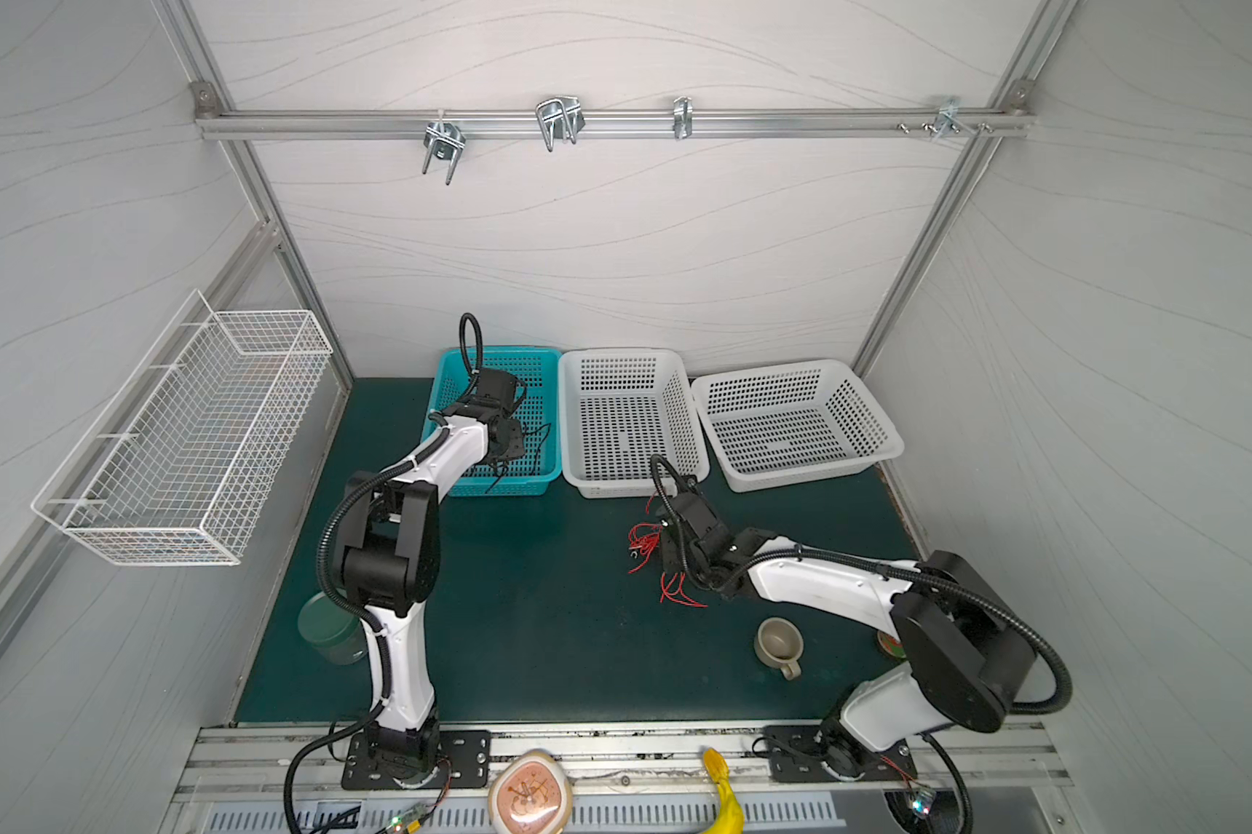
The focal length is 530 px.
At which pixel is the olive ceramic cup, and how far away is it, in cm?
(779, 642), 85.5 cm
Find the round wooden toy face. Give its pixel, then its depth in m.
(531, 785), 0.708 m
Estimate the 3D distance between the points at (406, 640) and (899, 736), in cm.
55.5
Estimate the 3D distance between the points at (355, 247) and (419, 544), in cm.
73.7
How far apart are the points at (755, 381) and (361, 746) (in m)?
0.900
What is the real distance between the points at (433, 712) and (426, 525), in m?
0.314
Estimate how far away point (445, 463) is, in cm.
61.4
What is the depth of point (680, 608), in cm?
90.4
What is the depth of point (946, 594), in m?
0.508
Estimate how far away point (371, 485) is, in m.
0.527
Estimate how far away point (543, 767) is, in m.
0.723
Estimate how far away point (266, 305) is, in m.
0.958
